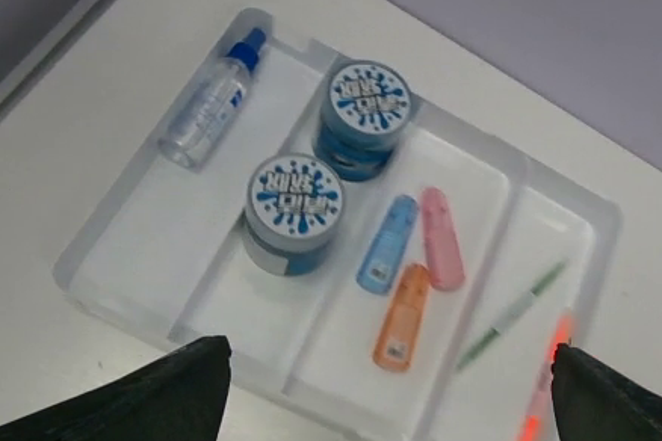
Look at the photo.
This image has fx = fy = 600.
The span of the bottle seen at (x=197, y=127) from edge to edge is 1.2 inches.
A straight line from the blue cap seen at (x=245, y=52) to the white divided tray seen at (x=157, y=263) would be 7.0 inches long.
